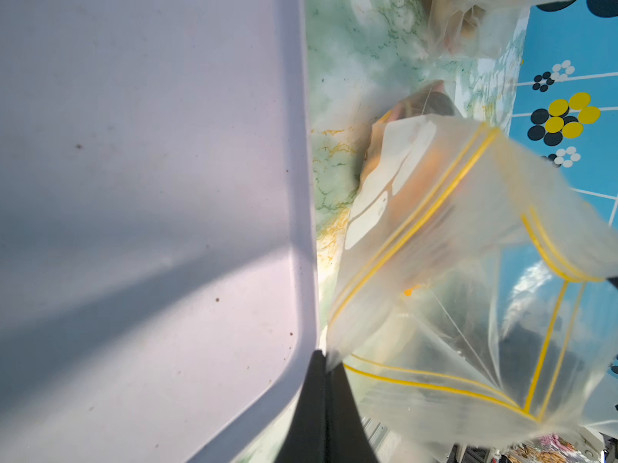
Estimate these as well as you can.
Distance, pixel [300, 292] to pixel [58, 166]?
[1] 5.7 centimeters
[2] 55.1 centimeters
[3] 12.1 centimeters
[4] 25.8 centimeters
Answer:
3
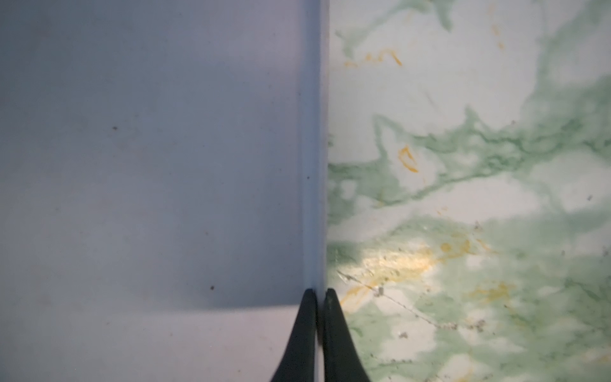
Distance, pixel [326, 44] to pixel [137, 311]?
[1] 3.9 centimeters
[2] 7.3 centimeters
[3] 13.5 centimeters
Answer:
3
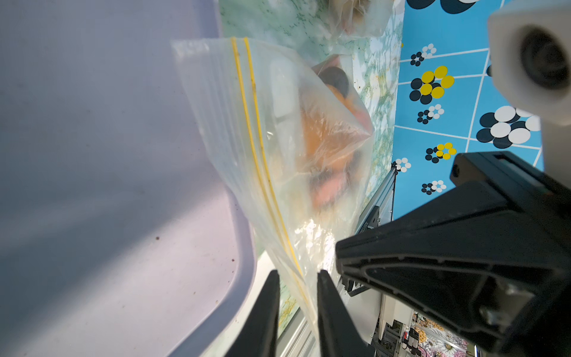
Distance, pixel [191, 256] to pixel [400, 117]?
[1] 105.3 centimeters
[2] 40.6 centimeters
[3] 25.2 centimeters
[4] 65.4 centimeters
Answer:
4
